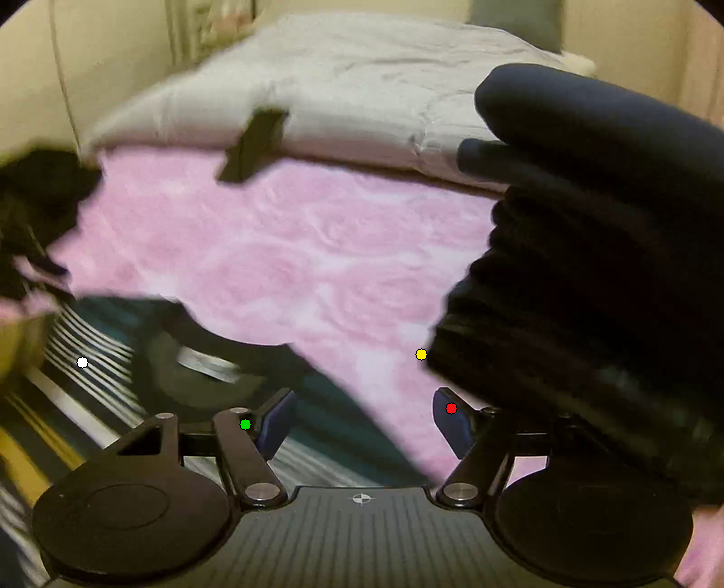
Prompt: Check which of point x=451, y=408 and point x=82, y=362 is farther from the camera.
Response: point x=82, y=362

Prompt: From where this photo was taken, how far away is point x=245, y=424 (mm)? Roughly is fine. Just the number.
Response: 91

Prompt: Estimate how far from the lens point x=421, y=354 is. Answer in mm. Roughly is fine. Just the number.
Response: 239

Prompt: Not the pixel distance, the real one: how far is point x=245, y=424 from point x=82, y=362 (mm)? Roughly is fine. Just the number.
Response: 235

